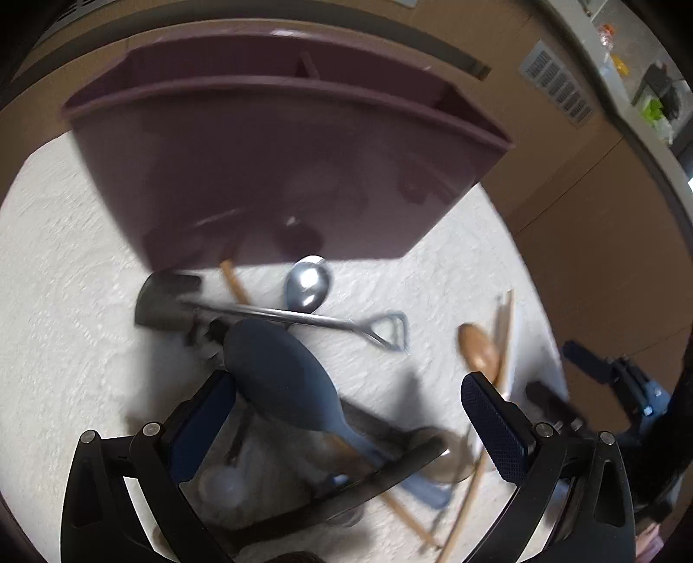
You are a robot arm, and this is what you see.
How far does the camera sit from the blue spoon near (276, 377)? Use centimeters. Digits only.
9
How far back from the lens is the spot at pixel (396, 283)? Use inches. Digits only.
7
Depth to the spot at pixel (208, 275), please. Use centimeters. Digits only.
13
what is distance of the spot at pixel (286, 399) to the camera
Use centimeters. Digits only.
9
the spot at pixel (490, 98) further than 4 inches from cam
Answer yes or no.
yes
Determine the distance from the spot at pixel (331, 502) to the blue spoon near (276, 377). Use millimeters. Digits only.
68
